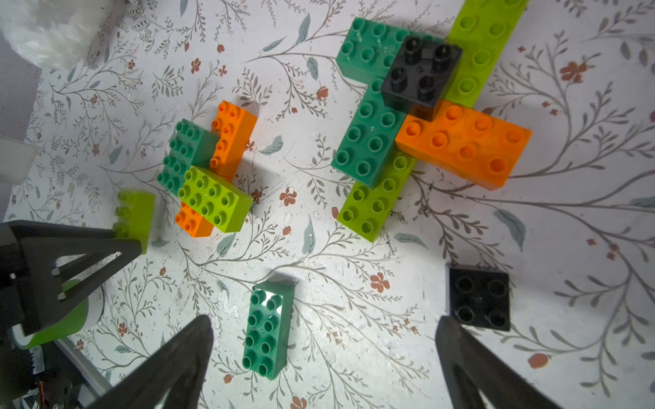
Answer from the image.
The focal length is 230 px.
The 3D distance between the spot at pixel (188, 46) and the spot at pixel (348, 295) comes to three hundred twenty-six millimetres.
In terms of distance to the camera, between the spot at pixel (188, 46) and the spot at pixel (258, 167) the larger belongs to the spot at pixel (188, 46).
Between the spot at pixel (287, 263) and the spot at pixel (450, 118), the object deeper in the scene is the spot at pixel (287, 263).
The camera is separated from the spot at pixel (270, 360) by one hundred ninety-one millimetres.
